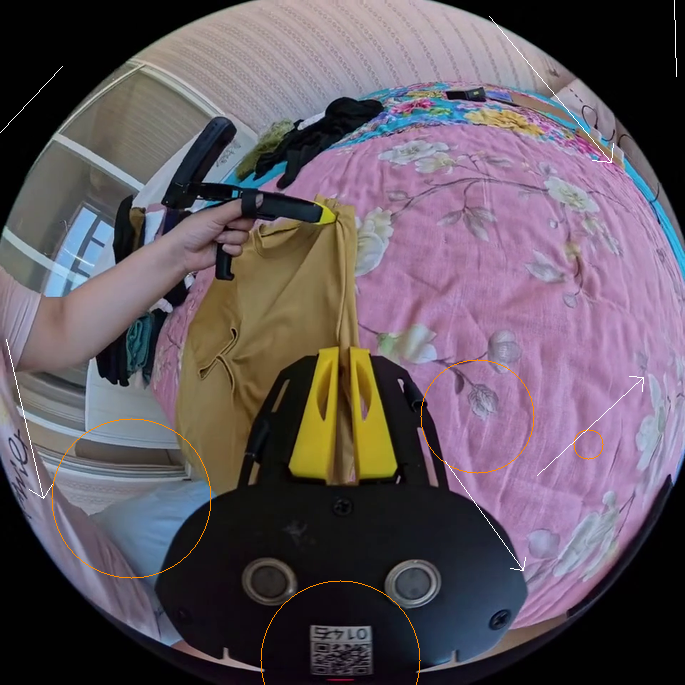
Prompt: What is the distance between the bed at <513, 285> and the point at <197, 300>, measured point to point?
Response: About 65.5 centimetres apart.

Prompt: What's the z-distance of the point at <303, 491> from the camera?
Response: Depth: 4.8 centimetres.

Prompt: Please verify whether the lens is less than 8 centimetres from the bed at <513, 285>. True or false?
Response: False.

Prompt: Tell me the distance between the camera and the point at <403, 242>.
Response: Depth: 21.3 centimetres.

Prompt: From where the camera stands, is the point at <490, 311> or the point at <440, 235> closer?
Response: The closer one is the point at <490, 311>.

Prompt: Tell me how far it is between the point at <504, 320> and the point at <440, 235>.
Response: I'd say 12.1 centimetres.

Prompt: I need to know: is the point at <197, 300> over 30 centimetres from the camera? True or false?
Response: True.

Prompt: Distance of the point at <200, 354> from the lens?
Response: Maybe 35.9 centimetres.

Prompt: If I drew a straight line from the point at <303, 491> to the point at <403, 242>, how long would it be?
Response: Looks like 25.0 centimetres.

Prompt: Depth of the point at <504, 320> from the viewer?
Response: About 14.2 centimetres from the camera.

